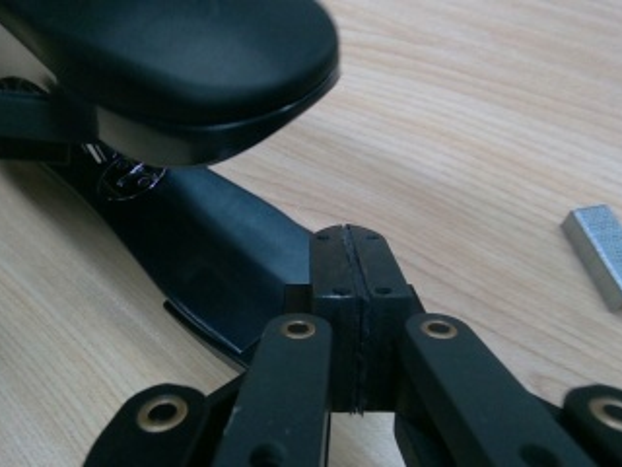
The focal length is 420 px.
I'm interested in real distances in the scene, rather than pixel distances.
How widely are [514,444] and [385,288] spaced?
0.03m

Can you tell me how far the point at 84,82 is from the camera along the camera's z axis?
0.06 metres

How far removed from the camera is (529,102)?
191 millimetres

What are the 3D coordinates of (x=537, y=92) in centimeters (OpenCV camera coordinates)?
(10.4, -6.5, 19.4)

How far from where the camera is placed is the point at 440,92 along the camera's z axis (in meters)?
0.20

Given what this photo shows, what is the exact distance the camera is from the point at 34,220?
0.565 ft

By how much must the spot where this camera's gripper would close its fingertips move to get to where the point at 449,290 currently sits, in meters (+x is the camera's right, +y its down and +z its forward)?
(0.038, 0.013, 0.029)

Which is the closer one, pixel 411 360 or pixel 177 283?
pixel 411 360

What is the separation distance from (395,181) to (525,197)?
49mm

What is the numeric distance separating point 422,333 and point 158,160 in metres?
0.05

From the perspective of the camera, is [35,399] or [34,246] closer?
[35,399]

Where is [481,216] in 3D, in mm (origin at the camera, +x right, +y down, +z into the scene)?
(63, -6, 158)

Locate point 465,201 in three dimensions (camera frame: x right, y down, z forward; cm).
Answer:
(5.9, -1.2, 16.2)

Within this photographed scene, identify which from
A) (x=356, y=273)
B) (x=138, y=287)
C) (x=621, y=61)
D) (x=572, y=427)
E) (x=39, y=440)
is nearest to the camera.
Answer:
(x=572, y=427)

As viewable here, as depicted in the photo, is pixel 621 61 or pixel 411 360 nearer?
pixel 411 360

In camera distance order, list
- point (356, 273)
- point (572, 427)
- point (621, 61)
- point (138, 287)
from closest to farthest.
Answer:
point (572, 427), point (356, 273), point (138, 287), point (621, 61)

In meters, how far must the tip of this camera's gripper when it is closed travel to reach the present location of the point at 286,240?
0.03

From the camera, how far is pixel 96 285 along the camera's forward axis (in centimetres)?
15.3

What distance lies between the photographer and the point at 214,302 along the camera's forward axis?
0.421 feet

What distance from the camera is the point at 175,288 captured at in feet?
0.43

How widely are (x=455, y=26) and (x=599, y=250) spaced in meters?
0.15

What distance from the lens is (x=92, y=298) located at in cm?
15.0

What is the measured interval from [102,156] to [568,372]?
0.536ft

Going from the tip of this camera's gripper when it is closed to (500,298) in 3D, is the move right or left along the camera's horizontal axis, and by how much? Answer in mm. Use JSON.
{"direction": "right", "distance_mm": 54}

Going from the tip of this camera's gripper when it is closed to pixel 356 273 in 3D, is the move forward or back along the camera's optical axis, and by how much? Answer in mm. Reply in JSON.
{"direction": "back", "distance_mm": 36}

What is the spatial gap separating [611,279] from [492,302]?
0.04 metres

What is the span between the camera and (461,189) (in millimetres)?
166
